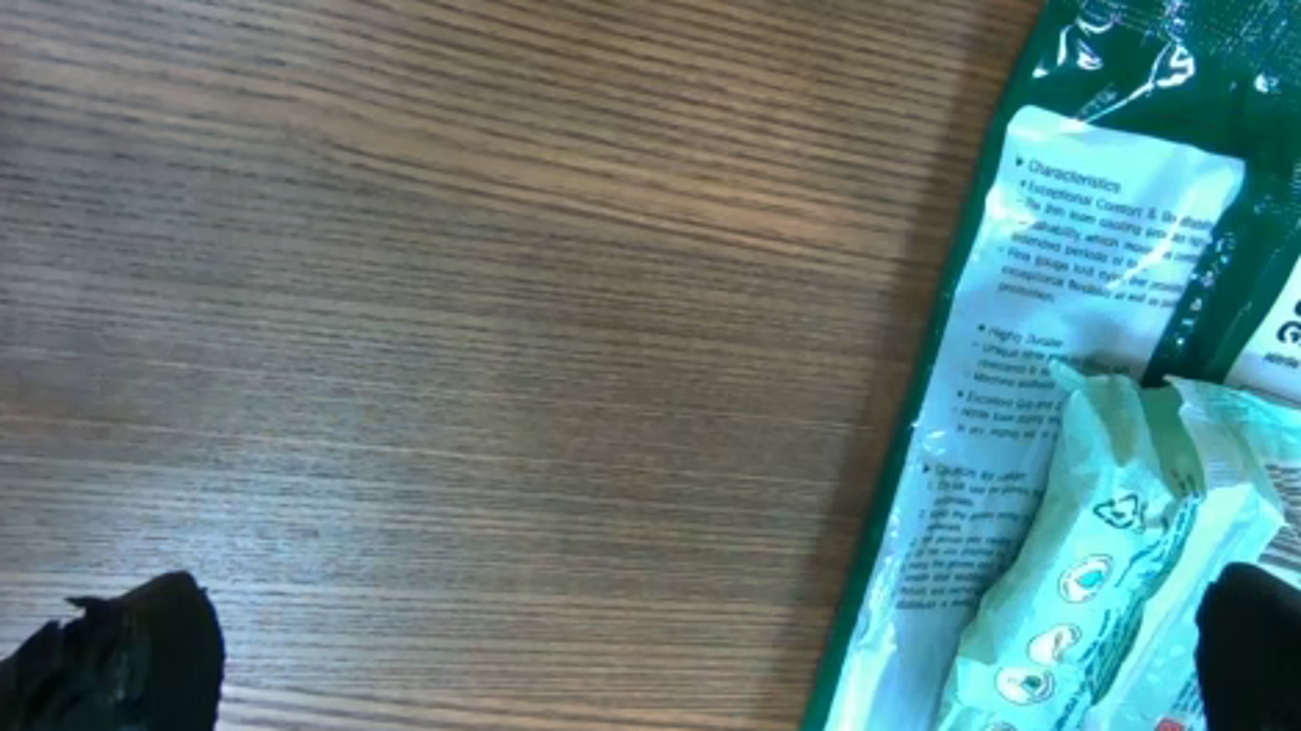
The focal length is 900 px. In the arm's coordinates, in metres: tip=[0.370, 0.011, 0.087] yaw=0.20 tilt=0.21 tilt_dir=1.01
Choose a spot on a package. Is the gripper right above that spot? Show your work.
Package: at (1291, 137)
Going straight down, the gripper lands at: (658, 323)
Error right in the image ≈ 0.130 m
Error up in the image ≈ 0.039 m
Image right, in the arm's axes = (cos(yaw), sin(yaw)) = (cos(0.20), sin(0.20)) = (0.980, 0.199)
Image up, in the arm's axes = (-sin(yaw), cos(yaw)) = (-0.199, 0.980)
Move = error right × image right + error up × image up = 0.130 × (0.980, 0.199) + 0.039 × (-0.199, 0.980) = (0.120, 0.064) m
New position = tip + move = (0.370, 0.011) + (0.120, 0.064) = (0.490, 0.075) m
Length of the move = √(0.120² + 0.064²) = 0.136 m
Lined up (within 0.02 m)? 0.136 ≥ 0.02, so no
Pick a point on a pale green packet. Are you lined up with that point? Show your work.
Pale green packet: at (1161, 508)
Going straight down, the gripper lands at: (658, 323)
Error right in the image ≈ 0.095 m
Error up in the image ≈ -0.029 m
Image right, in the arm's axes = (cos(yaw), sin(yaw)) = (cos(0.20), sin(0.20)) = (0.980, 0.199)
Image up, in the arm's axes = (-sin(yaw), cos(yaw)) = (-0.199, 0.980)
Move = error right × image right + error up × image up = 0.095 × (0.980, 0.199) + (-0.029) × (-0.199, 0.980) = (0.099, -0.010) m
New position = tip + move = (0.370, 0.011) + (0.099, -0.010) = (0.469, 0.001) m
Length of the move = √(0.099² + (-0.010)²) = 0.100 m
Lined up (within 0.02 m)? 0.100 ≥ 0.02, so no
